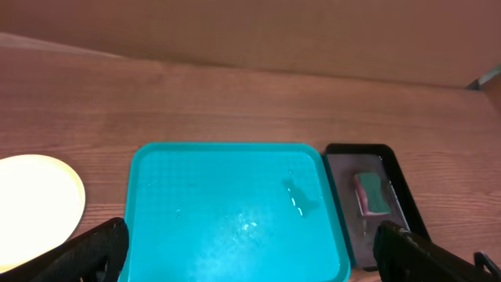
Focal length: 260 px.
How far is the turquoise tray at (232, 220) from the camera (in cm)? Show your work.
Physical size ≈ 41.3 cm
Edges: (125, 212), (336, 212)
Size in the image = 336 - 125 = 211 px
Depth = focal length * physical size / size in the image = 260 * 41.3 / 211 = 50.9 cm
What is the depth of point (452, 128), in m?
0.774
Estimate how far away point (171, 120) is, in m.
0.573
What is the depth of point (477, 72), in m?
0.821
